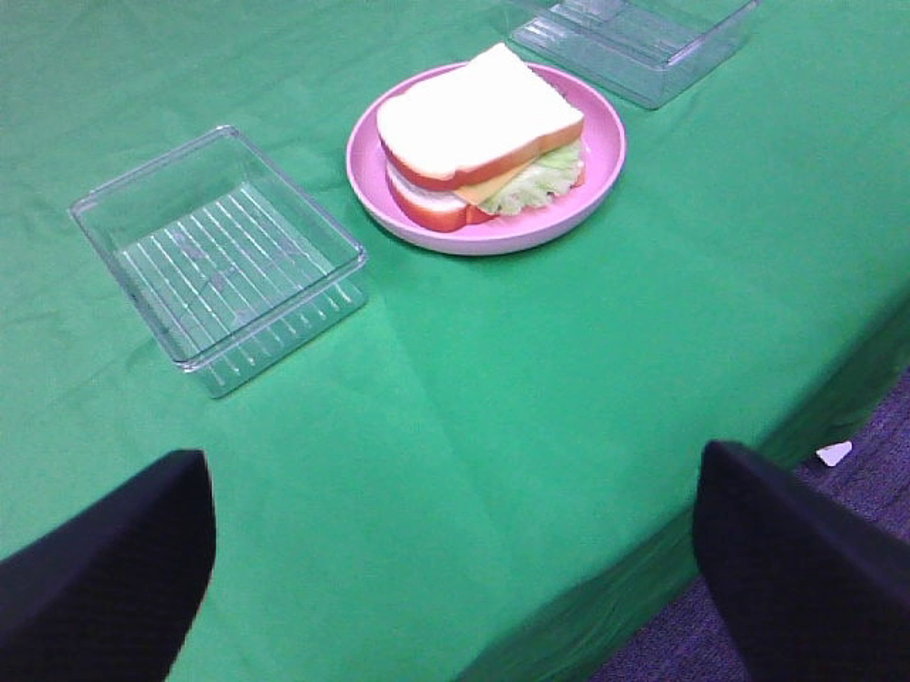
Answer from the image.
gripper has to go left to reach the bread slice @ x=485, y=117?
nope
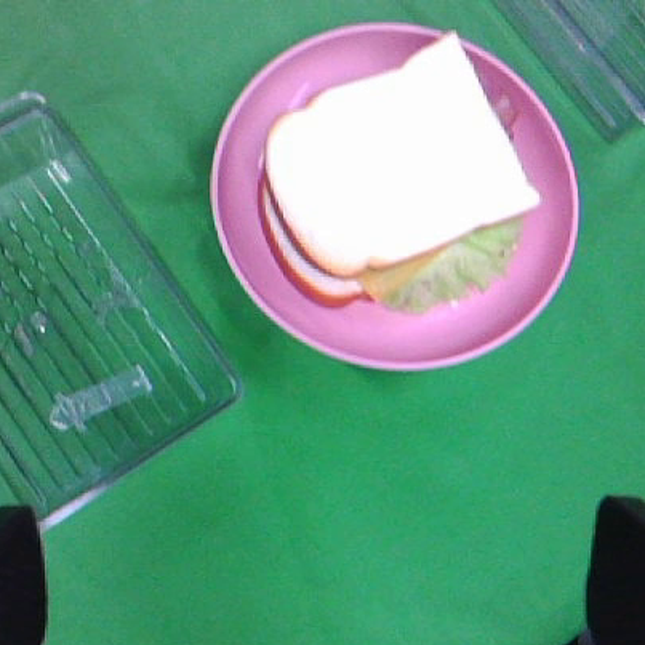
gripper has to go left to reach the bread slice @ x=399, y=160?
nope
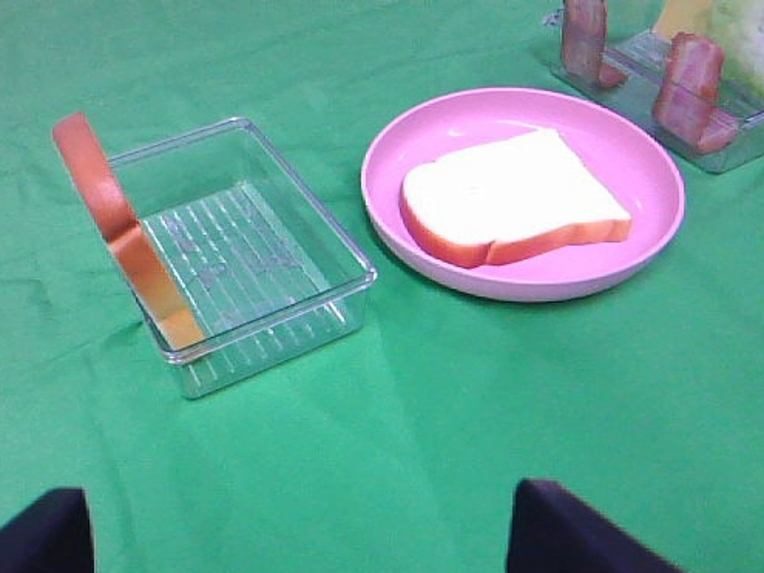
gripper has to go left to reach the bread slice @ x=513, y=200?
nope
